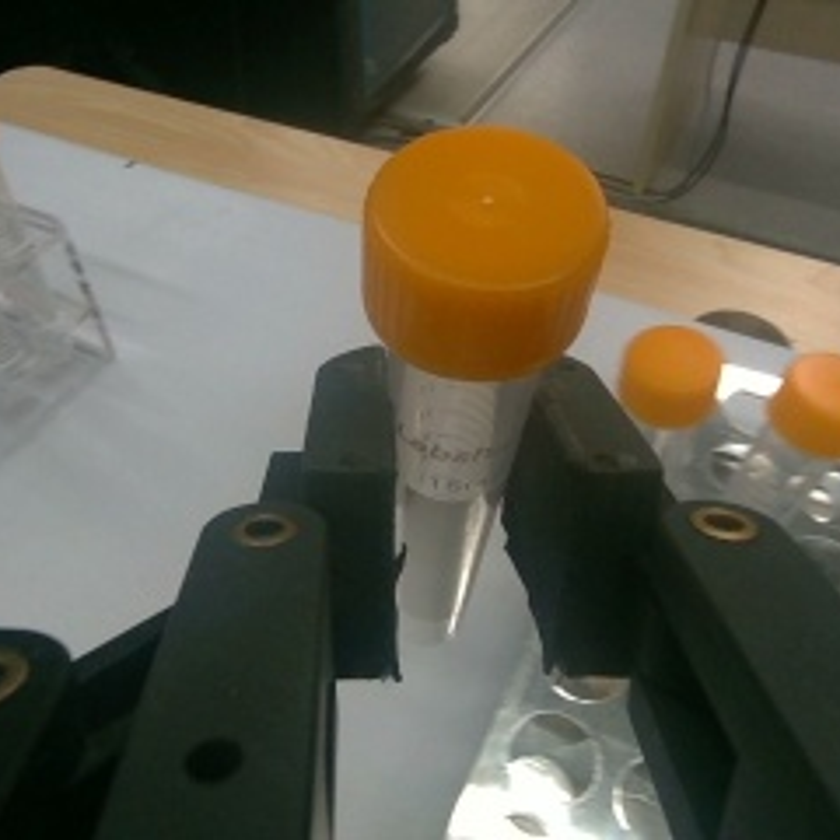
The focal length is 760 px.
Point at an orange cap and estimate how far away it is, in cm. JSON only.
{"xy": [484, 204], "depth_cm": 5.8}
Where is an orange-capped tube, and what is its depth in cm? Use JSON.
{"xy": [831, 400], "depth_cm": 14.8}
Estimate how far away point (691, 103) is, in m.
1.57
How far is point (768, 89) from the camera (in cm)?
190.5
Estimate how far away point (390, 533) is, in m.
0.08
